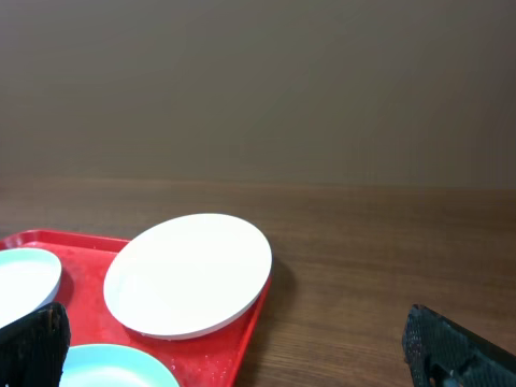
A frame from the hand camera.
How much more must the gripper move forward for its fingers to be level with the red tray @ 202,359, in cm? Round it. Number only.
14
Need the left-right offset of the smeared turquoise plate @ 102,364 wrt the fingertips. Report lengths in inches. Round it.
left: 5
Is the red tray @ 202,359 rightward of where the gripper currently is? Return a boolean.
false
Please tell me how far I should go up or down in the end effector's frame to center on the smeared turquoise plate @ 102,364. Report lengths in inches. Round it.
down: 7
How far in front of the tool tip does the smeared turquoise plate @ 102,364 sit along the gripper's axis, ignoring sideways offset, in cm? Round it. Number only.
13
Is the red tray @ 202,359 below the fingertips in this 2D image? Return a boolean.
true
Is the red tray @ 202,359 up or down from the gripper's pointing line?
down
